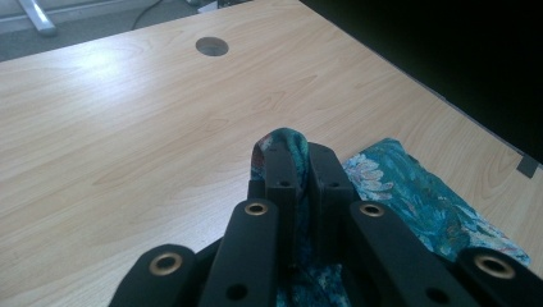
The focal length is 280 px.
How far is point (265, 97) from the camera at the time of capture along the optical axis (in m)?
0.376

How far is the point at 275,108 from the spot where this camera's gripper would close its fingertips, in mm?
263

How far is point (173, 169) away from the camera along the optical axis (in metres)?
0.287

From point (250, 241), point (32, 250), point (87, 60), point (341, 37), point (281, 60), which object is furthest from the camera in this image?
point (341, 37)

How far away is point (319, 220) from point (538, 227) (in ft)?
1.348

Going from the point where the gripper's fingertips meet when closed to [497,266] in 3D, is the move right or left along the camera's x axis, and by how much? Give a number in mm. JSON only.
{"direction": "right", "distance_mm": 37}

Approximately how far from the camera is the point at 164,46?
0.398 m

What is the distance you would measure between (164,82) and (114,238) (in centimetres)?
20.3

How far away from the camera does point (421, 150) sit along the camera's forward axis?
375 millimetres

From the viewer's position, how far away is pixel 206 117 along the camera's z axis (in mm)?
336

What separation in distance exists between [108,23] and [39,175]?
1.473 m

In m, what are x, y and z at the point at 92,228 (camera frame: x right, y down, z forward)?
(-0.155, 0.065, 0.239)

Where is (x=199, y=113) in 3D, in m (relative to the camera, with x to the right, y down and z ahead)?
(-0.088, -0.049, 0.337)

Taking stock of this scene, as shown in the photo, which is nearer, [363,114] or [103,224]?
[103,224]

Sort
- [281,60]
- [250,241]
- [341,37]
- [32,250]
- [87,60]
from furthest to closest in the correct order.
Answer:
[341,37]
[281,60]
[87,60]
[32,250]
[250,241]

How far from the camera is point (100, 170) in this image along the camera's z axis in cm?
27.1

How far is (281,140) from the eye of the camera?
110 millimetres

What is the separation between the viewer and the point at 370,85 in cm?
43.8

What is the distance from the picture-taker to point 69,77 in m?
0.332

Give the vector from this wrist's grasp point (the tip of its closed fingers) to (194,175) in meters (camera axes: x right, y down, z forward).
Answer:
(-0.089, 0.016, 0.174)

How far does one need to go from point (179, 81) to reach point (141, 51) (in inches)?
3.08

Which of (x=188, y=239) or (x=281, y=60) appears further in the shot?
(x=281, y=60)

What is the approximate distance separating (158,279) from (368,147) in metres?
0.339

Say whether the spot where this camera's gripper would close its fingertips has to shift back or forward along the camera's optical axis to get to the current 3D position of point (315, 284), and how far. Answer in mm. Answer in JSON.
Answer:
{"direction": "back", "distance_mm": 33}

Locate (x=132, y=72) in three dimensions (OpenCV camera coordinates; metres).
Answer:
(-0.179, -0.105, 0.357)

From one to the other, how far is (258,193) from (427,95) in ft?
1.494

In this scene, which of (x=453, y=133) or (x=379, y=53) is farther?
(x=379, y=53)
